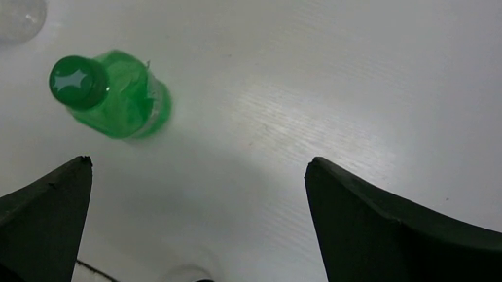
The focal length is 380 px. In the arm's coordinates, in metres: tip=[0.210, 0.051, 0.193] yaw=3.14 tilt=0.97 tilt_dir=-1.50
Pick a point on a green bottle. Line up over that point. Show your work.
Green bottle: at (111, 92)
Where the gripper would land: (226, 157)
Error right in the picture ≈ -0.063 m
Error up in the picture ≈ 0.042 m
Picture right, in the arm's axes = (cos(yaw), sin(yaw)) = (cos(3.14), sin(3.14)) = (-1.000, 0.002)
Picture up, in the arm's axes = (-sin(yaw), cos(yaw)) = (-0.002, -1.000)
Move = error right * picture right + error up * picture up = -0.063 * (-1.000, 0.002) + 0.042 * (-0.002, -1.000) = (0.063, -0.042) m
Target = tip + move = (0.210, 0.051) + (0.063, -0.042) = (0.273, 0.009) m
Length of the move = sqrt(0.063^2 + (-0.042)^2) = 0.076 m
Lined up to begin with (within 0.02 m)? 0.076 >= 0.02, so no
